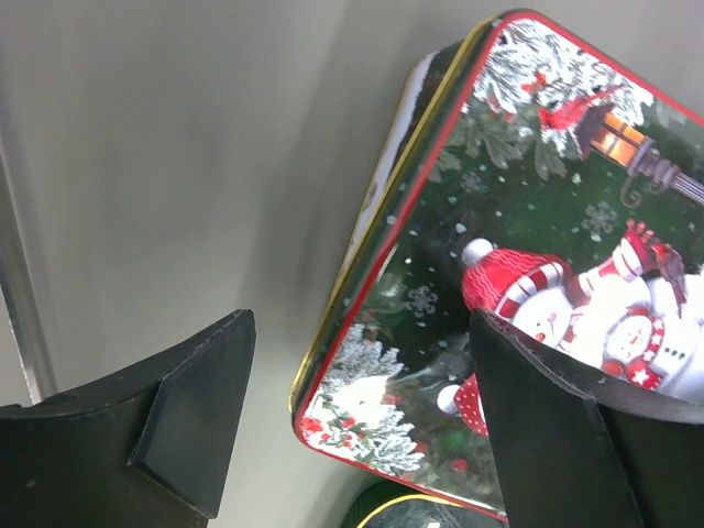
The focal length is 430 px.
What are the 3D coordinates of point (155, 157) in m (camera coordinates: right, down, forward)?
(-0.080, -0.042, 0.168)

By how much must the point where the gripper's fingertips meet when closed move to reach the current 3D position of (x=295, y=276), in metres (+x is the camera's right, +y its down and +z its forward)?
(-0.030, -0.014, 0.048)

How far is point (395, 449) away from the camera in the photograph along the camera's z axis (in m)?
0.154

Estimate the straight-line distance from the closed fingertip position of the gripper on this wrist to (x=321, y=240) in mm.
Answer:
60

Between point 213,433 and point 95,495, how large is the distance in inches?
1.78

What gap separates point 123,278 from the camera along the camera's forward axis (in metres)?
0.175

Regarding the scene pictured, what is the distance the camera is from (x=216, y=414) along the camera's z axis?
112 mm

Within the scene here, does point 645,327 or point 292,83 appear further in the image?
point 292,83

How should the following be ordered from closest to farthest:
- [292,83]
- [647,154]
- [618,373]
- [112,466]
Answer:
[112,466], [647,154], [618,373], [292,83]

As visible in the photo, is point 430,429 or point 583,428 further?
point 430,429

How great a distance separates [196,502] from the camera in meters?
0.099

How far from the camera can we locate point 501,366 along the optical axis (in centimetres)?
11.5

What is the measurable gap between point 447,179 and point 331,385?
2.99 inches

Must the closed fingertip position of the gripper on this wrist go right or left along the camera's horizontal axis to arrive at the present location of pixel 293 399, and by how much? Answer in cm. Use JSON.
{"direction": "left", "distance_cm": 2.4}

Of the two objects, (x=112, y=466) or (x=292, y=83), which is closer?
(x=112, y=466)

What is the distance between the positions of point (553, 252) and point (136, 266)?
0.519 feet

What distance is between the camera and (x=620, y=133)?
0.431 ft

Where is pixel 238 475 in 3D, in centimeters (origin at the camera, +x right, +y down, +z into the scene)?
(-5.9, 10.5, 21.1)

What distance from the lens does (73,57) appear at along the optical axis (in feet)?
0.502

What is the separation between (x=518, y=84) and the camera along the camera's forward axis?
124mm

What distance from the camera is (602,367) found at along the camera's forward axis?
0.500 feet

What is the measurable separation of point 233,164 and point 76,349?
0.100m

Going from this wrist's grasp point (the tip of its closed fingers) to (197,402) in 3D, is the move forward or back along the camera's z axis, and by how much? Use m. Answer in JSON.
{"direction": "back", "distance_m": 0.049}

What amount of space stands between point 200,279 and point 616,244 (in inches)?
6.28

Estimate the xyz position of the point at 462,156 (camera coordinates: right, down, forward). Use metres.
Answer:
(0.031, -0.032, 0.128)

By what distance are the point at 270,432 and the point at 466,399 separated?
10.8 centimetres

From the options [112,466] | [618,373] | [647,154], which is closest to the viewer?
[112,466]
